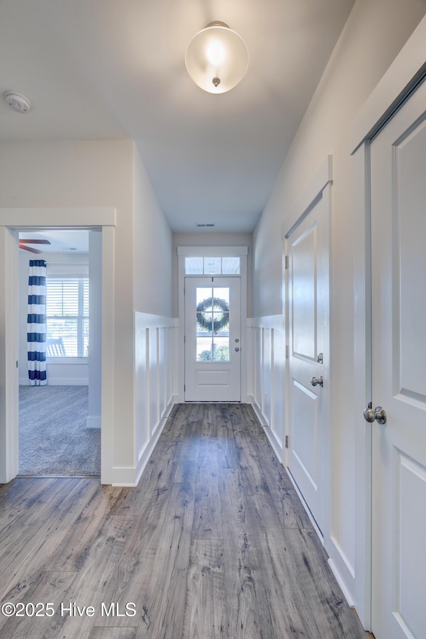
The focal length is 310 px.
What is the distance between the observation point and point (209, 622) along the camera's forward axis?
122 centimetres

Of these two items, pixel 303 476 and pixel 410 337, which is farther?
pixel 303 476

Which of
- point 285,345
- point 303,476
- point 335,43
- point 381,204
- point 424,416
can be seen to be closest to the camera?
point 424,416

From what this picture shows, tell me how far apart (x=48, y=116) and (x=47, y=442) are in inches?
109

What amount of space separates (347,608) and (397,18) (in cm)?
216

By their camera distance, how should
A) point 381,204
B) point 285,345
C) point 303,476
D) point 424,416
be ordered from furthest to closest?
point 285,345, point 303,476, point 381,204, point 424,416

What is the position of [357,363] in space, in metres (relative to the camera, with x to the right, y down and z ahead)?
(0.58, 0.18, 1.26)

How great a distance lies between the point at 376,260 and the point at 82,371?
602 centimetres

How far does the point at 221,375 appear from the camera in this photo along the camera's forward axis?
463cm

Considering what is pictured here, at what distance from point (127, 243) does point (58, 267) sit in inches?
185

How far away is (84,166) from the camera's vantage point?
2303mm

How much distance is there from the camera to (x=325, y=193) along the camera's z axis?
1.61 meters

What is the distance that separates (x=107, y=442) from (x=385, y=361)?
1925 mm

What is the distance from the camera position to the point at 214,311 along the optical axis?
466 cm

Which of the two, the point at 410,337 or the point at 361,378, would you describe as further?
the point at 361,378

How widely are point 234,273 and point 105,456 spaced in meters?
3.16

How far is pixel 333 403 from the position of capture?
1.54 meters

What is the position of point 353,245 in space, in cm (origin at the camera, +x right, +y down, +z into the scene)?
(58, -31, 130)

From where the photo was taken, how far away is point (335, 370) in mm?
1519

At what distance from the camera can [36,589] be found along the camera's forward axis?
1.38m

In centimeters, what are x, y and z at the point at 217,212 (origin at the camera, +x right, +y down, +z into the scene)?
(5, -130, 379)

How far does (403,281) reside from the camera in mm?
1007
